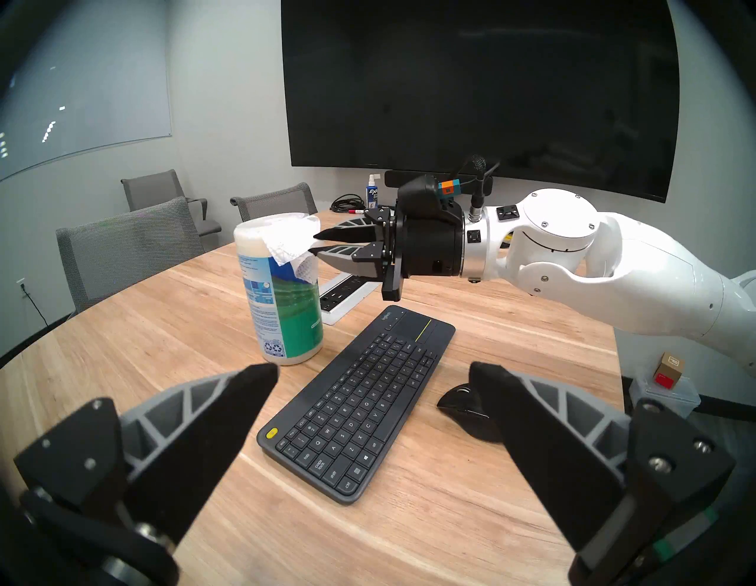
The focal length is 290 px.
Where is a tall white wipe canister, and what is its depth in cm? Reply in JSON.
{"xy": [279, 271], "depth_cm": 37.0}
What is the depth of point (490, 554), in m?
0.217
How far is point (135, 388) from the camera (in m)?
0.387
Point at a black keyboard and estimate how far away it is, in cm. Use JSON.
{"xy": [332, 436], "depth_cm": 31.8}
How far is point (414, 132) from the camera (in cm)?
116.0
